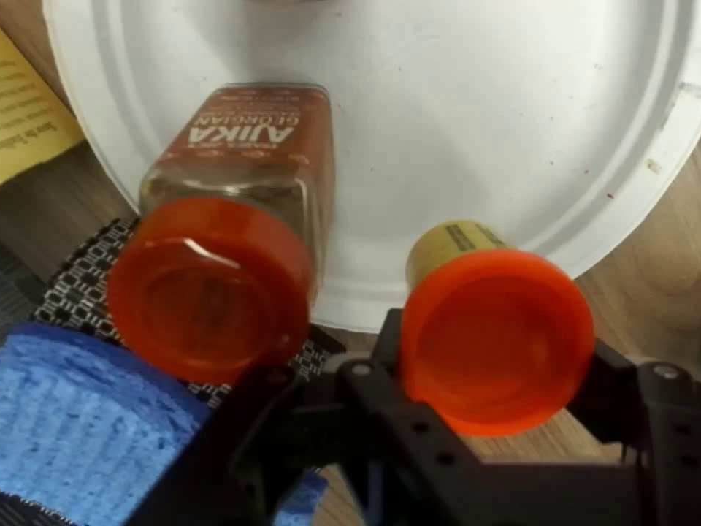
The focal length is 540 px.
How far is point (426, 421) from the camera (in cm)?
9.7
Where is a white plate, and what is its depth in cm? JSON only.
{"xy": [515, 125], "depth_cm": 20.1}
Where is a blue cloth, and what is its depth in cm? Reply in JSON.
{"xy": [77, 431], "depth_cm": 16.3}
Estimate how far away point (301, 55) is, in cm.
19.3
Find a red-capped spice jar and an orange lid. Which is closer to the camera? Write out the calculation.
Red-capped spice jar: pixel (210, 289), depth ≈ 11.4 cm
Orange lid: pixel (495, 339), depth ≈ 14.3 cm
Compare the depths: 11.4 < 14.3
Answer: red-capped spice jar
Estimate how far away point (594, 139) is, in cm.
20.0
